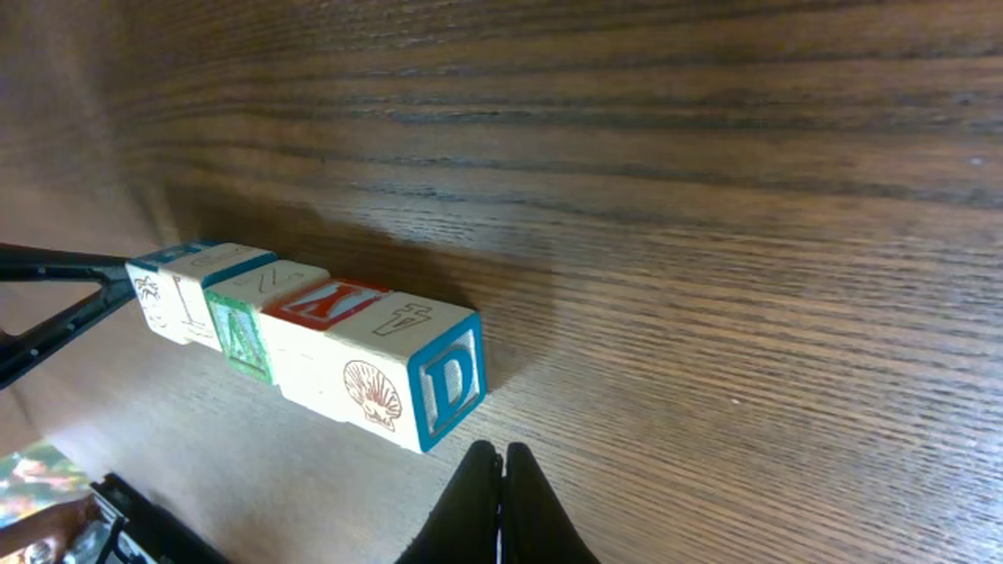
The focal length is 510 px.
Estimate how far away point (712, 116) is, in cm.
9.1
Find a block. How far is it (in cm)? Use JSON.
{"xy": [242, 295], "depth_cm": 15.9}
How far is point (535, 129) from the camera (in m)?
0.112
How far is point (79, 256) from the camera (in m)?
0.215
